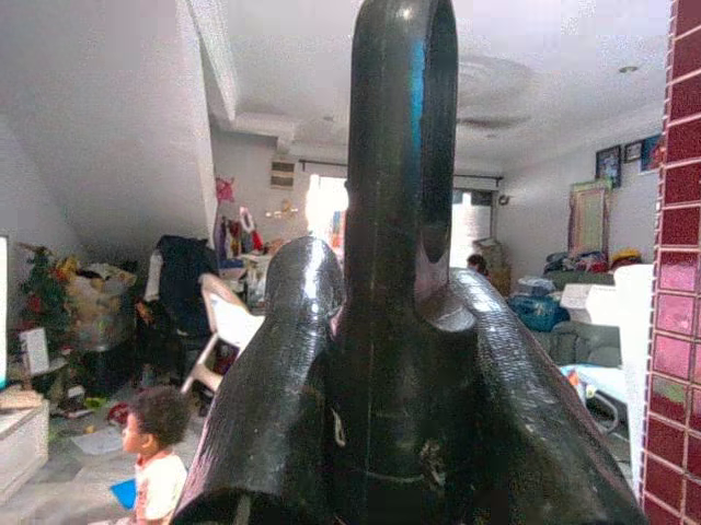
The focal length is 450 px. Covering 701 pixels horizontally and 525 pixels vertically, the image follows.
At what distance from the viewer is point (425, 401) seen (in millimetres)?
59

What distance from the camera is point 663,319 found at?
52.6cm

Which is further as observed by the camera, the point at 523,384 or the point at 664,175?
the point at 664,175

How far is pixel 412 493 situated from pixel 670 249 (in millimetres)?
587

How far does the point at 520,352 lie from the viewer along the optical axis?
63 mm

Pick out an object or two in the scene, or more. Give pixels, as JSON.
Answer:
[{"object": "black handle", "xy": [400, 164]}]

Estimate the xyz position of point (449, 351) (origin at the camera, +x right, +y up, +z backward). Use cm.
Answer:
(1.3, -1.2, -5.9)

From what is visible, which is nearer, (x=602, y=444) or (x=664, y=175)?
(x=602, y=444)

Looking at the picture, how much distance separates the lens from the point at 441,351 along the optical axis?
0.059 meters

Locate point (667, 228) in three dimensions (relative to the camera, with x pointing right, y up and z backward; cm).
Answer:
(37.0, 4.0, -52.3)

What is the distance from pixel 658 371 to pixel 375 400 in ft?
1.991

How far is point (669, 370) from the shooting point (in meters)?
0.516

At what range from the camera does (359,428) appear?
0.198 ft

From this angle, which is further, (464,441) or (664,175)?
(664,175)

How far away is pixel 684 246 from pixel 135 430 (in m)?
1.435

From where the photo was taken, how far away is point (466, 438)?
6.0cm

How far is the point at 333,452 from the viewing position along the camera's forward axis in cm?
6.3
